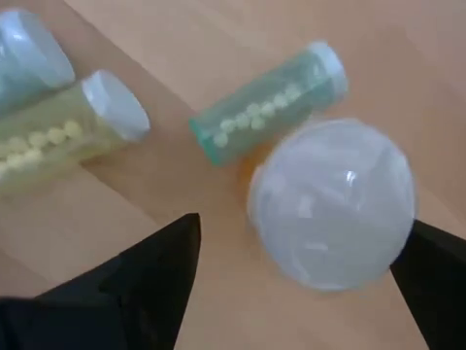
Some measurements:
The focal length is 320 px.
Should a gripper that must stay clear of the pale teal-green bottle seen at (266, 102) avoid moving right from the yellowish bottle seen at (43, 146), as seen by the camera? yes
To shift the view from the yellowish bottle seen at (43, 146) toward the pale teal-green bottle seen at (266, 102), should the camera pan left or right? right
